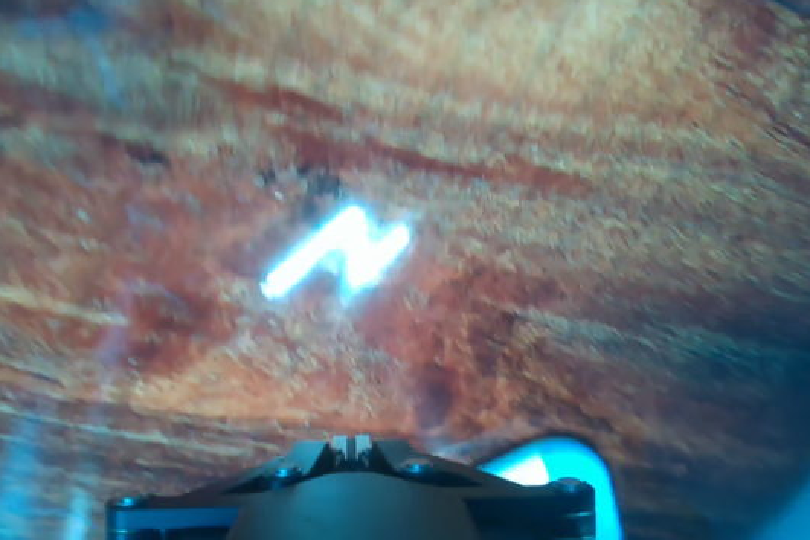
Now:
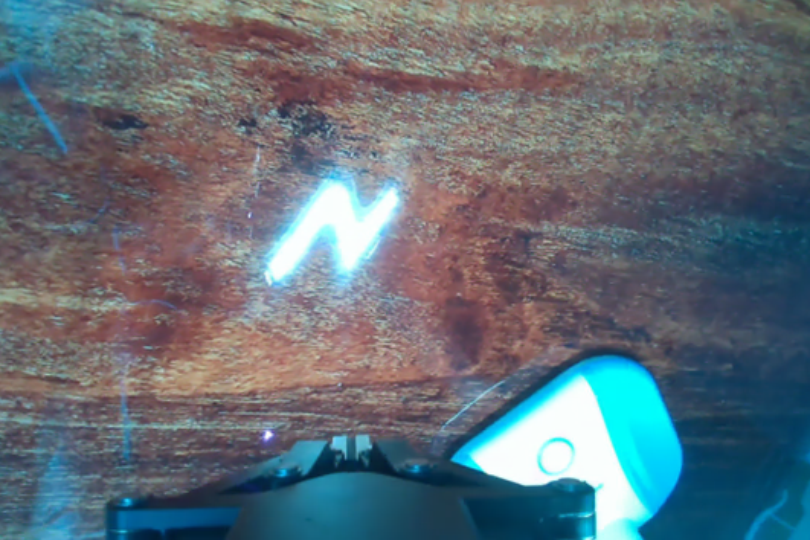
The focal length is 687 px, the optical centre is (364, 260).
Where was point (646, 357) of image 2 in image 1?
[604, 446]
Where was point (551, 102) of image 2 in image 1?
[556, 201]
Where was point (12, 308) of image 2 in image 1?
[13, 306]
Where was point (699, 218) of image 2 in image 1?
[680, 328]
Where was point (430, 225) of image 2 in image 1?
[422, 292]
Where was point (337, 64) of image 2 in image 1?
[360, 138]
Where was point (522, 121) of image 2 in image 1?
[526, 213]
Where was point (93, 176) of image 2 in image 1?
[113, 201]
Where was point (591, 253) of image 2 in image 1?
[570, 343]
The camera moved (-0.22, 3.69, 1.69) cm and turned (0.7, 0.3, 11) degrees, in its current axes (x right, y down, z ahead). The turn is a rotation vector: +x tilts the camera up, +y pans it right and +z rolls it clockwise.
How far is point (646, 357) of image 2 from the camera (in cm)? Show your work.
In image 1: (604, 446)
Lens distortion: small
Corrected for the turn = (604, 446) rotated by (-0.7, -0.3, -11) degrees = (633, 406)
Shift in y = 406 - 357 = 49 px
Pixels from centre = 406 - 260 = 146 px
Depth = (focal length × move down - pixels from centre × move ahead) / shift = (687 × 3.69 - 146 × 1.69) / 49 = (2535.03 - 246.74) / 49 = 2288.29 / 49 = 46.7 cm
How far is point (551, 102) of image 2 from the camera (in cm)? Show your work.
In image 1: (556, 201)
Lens distortion: small
Corrected for the turn = (556, 201) rotated by (-0.7, -0.3, -11) degrees = (538, 174)
Shift in y = 174 - 102 = 72 px
Pixels from centre = 174 - 260 = -86 px
Depth = (focal length × move down - pixels from centre × move ahead) / shift = (687 × 3.69 - (-86) × 1.69) / 72 = (2535.03 - (-145.34)) / 72 = 2680.37 / 72 = 37.2 cm
